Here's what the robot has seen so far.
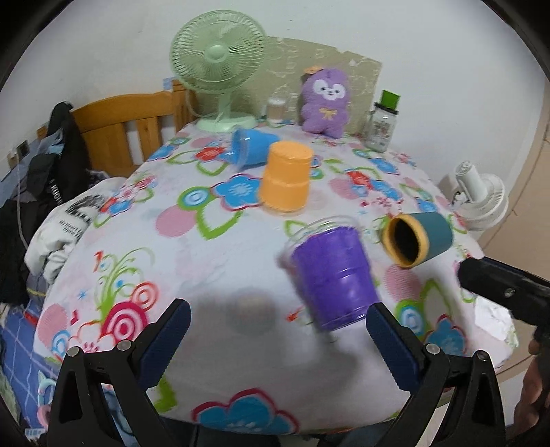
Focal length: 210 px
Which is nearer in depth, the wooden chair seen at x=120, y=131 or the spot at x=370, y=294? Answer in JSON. {"answer": "spot at x=370, y=294"}
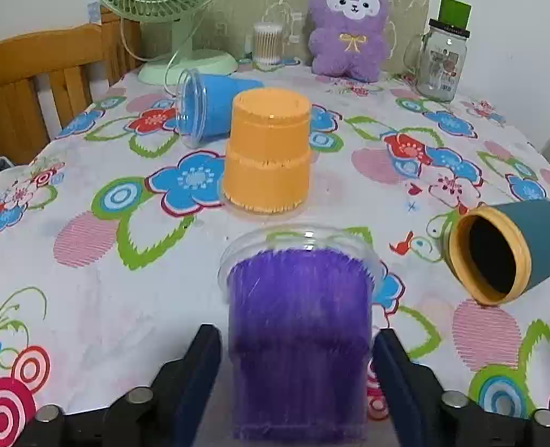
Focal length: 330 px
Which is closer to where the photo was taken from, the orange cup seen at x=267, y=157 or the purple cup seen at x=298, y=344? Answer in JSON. {"answer": "purple cup"}
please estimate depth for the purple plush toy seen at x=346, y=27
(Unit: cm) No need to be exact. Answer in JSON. {"answer_cm": 46}
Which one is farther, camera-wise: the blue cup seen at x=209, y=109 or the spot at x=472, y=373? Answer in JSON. {"answer": "blue cup seen at x=209, y=109"}
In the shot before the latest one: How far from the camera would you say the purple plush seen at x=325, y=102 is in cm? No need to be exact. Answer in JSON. {"answer_cm": 47}
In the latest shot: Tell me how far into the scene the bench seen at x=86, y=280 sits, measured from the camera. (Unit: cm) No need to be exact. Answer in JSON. {"answer_cm": 19}
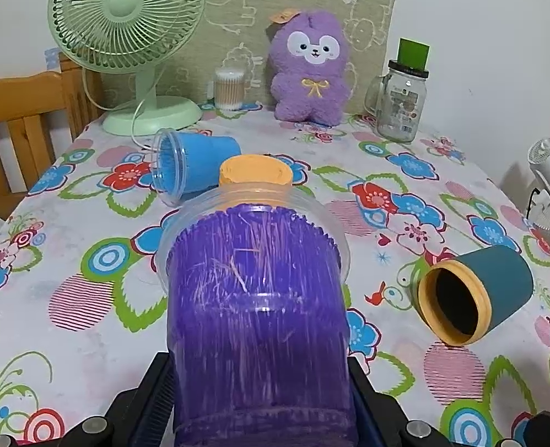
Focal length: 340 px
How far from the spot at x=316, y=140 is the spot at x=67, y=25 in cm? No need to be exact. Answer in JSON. {"answer_cm": 41}
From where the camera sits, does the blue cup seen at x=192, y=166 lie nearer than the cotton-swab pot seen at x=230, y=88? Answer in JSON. {"answer": true}
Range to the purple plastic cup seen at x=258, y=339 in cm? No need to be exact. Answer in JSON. {"answer_cm": 8}
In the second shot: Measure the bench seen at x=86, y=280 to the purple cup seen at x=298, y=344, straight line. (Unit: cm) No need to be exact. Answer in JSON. {"answer_cm": 16}
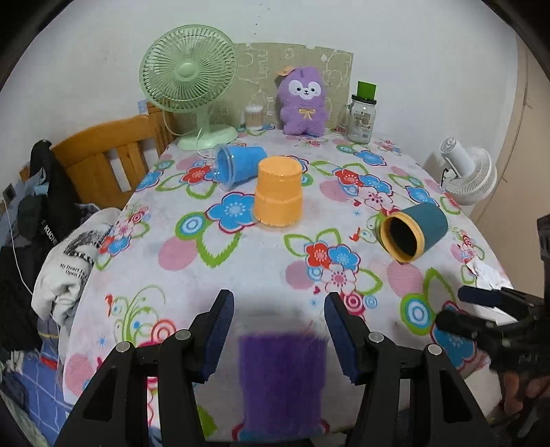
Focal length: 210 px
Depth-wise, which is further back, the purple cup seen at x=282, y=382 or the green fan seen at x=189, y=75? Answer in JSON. {"answer": "green fan"}
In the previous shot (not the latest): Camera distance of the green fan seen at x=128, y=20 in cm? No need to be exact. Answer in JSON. {"answer_cm": 35}
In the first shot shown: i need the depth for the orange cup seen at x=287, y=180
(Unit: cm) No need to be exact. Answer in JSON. {"answer_cm": 24}
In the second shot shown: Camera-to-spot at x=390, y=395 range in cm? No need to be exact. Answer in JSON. {"answer_cm": 9}
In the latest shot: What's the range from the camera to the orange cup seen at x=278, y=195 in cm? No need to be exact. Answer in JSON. {"answer_cm": 24}
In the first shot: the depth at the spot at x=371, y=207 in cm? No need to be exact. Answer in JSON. {"answer_cm": 31}
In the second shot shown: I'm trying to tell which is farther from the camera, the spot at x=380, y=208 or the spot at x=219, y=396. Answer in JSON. {"answer": "spot at x=380, y=208"}
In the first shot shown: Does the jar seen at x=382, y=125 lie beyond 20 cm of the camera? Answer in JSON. {"answer": true}
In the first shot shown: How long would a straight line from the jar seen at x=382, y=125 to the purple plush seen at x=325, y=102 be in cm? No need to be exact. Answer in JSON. {"answer_cm": 17}
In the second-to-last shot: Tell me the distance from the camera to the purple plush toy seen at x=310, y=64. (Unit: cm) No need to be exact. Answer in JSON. {"answer_cm": 53}
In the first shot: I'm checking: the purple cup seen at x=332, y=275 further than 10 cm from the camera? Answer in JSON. {"answer": true}
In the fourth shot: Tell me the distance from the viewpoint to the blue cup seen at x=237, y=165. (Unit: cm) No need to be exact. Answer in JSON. {"answer_cm": 31}
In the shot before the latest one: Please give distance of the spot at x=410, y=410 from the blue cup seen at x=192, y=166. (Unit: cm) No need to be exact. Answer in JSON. {"answer_cm": 27}
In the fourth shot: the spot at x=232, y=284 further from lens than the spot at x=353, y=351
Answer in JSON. {"answer": true}
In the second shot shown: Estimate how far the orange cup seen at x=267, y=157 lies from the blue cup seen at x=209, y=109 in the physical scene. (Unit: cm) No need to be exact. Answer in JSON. {"answer_cm": 11}
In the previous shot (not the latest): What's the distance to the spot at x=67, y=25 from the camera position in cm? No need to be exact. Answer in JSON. {"answer_cm": 34}
